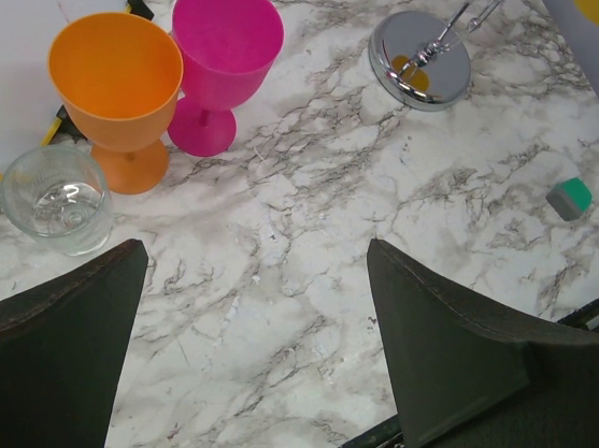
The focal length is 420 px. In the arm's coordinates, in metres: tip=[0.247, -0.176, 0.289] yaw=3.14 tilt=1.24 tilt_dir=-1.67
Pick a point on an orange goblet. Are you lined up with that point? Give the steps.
Orange goblet: at (115, 66)
Spot straight below the gripper: (186, 312)
Gap right in the image: about -0.077 m
Gap up in the image: about 0.171 m
Image right, in the arm's axes = (cos(yaw), sin(yaw)) = (cos(3.14), sin(3.14)) = (-1.000, 0.002)
Image up, in the arm's axes = (-sin(yaw), cos(yaw)) = (-0.002, -1.000)
Move = gap right * image right + gap up * image up = -0.077 * (-1.000, 0.002) + 0.171 * (-0.002, -1.000) = (0.077, -0.171) m
Target = tip + move = (0.247, -0.176) + (0.077, -0.171) = (0.324, -0.347) m
Distance to move = sqrt(0.077^2 + (-0.171)^2) = 0.188 m
Lined up (within 0.02 m)? 0.188 >= 0.02, so no
